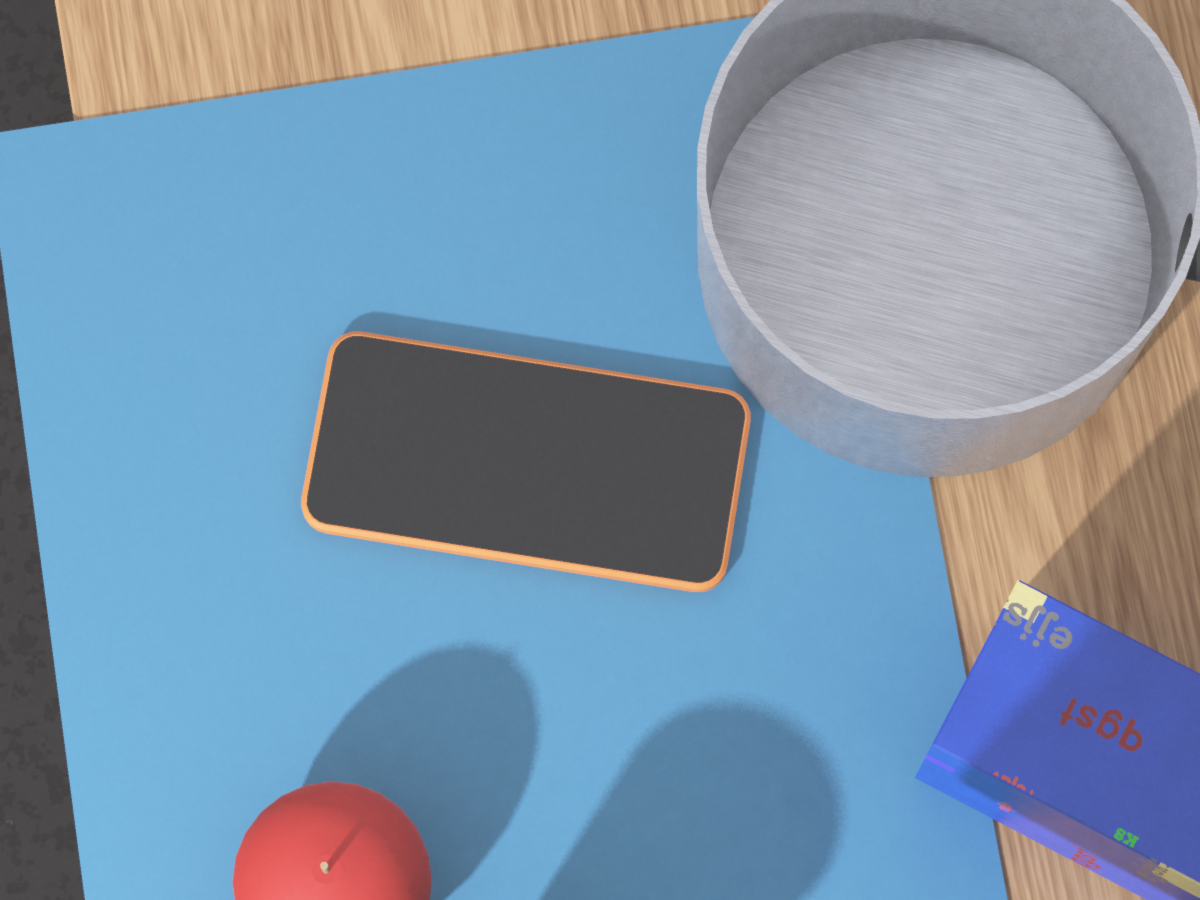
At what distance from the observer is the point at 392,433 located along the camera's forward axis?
53.11 inches

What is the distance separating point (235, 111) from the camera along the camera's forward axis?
4.545 ft

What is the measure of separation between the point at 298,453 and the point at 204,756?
112 millimetres

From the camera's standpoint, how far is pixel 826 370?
4.457ft

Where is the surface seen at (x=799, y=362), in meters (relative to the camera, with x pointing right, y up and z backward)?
(0.066, 0.029, -1.265)

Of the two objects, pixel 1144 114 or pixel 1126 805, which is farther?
pixel 1144 114

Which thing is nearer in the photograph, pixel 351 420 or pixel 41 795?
pixel 351 420

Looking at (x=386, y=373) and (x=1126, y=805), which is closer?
(x=1126, y=805)

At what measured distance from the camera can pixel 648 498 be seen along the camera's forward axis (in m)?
1.343

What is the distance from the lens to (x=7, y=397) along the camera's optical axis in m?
1.996

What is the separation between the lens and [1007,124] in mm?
1380

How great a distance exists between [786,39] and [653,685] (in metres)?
0.229

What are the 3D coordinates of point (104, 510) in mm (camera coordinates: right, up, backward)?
(-174, -21, -1351)

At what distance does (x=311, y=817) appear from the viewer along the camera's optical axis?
1268mm

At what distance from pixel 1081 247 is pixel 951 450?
0.351 feet

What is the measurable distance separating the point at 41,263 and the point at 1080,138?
1.228ft

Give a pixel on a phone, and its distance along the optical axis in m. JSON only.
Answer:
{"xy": [526, 461], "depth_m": 1.346}

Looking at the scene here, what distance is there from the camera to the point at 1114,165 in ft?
4.515
